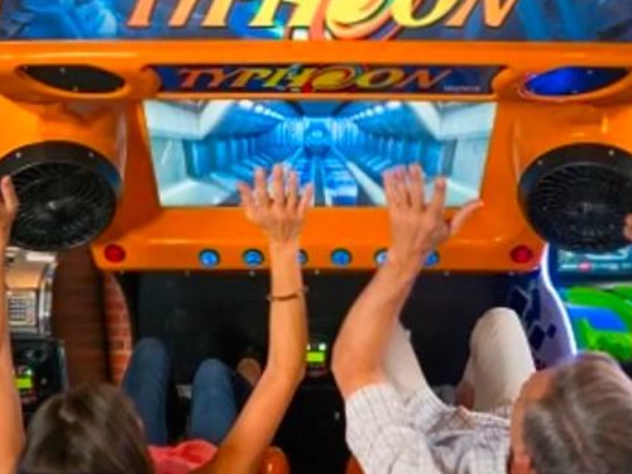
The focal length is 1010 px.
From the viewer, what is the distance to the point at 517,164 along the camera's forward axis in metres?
2.27

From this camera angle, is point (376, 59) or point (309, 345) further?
point (309, 345)

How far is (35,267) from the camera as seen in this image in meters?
3.15

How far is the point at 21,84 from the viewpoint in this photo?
1899 mm

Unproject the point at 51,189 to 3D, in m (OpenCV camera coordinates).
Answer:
(-0.59, -0.10, 2.24)

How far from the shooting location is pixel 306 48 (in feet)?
5.69

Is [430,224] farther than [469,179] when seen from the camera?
No

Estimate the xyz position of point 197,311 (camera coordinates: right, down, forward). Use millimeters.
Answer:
(-350, 219, 2964)

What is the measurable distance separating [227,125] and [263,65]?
86 cm

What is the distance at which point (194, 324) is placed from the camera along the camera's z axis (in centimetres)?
298

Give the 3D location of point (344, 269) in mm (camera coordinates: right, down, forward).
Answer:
(76, 86, 2689)

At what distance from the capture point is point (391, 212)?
1.78 metres

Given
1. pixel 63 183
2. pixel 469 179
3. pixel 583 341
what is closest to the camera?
pixel 63 183

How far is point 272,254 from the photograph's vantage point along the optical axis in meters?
1.90

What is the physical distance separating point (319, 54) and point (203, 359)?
150 centimetres

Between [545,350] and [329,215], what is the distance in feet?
2.35

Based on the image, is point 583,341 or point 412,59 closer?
point 412,59

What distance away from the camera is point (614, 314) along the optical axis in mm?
3277

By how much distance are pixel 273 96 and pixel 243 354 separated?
122 cm

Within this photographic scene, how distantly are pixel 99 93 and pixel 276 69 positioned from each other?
0.38 metres

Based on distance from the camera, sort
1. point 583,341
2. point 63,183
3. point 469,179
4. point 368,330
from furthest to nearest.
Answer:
point 583,341 → point 469,179 → point 63,183 → point 368,330

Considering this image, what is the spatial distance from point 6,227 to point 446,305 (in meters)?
1.41

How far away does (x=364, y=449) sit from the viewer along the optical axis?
68.6 inches
